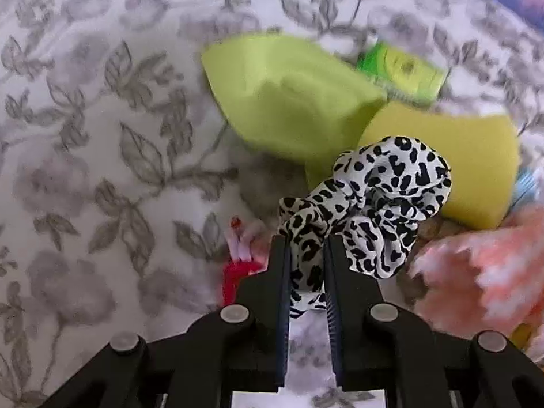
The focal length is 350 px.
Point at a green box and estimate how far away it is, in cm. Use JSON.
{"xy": [401, 73], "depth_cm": 25.7}
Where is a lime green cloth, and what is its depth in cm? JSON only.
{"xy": [285, 98], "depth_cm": 24.9}
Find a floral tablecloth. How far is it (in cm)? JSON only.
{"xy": [44, 135], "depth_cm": 22.5}
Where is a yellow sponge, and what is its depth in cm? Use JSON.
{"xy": [471, 151], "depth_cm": 18.7}
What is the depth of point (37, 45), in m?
0.266
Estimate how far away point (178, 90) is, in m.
0.258
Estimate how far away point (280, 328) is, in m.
0.074
